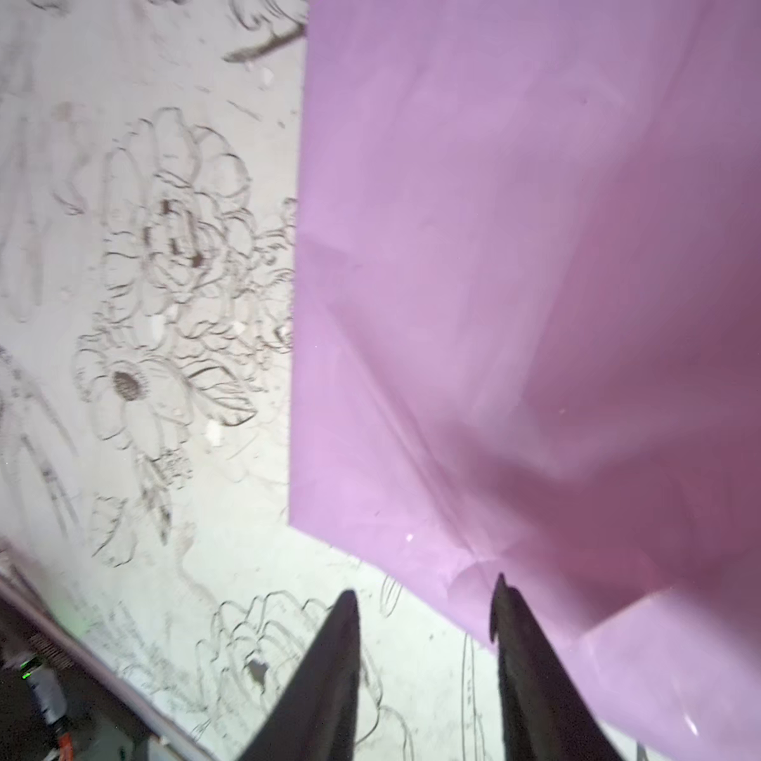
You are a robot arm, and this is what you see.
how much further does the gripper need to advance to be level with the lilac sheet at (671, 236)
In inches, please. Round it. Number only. 2
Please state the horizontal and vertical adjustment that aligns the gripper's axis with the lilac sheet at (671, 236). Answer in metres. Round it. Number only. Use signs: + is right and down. +0.07, -0.07
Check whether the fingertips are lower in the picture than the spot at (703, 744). no
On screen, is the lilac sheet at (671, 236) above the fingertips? yes
